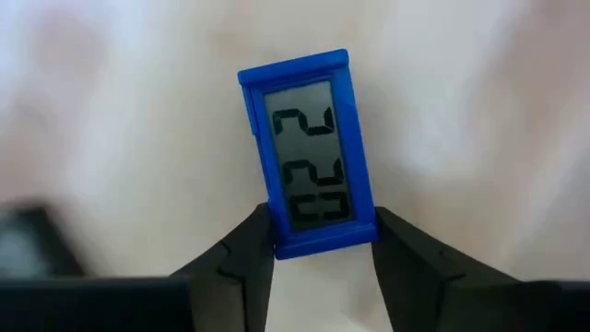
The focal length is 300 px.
Question: In gripper terms, how much left/right and up/down until the tool tip points at the small blue clock @ (309, 152)?
A) left: 1 centimeter / down: 3 centimeters
B) left: 1 centimeter / up: 3 centimeters
Answer: B

